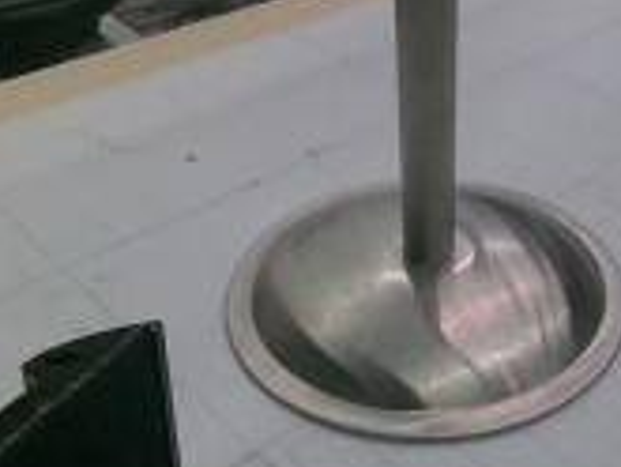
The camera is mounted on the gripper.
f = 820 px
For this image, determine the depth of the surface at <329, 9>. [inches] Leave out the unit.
21.8
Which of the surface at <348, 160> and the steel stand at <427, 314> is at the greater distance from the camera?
surface at <348, 160>
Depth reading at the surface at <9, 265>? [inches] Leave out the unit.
13.6
